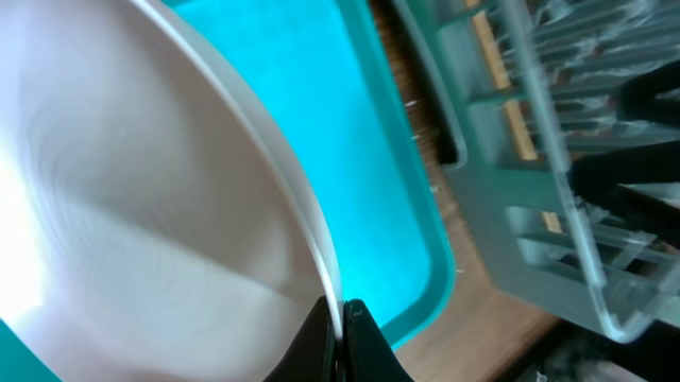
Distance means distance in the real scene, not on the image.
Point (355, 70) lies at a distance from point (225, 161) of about 18.4 cm.
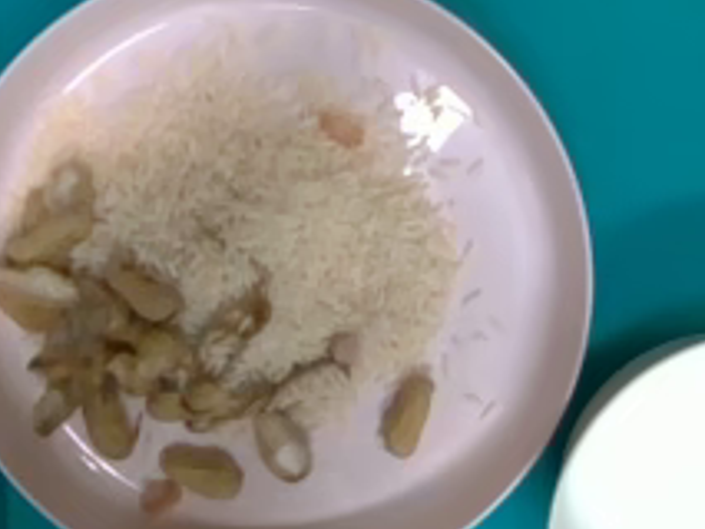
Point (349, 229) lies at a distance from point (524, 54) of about 7.4 cm.
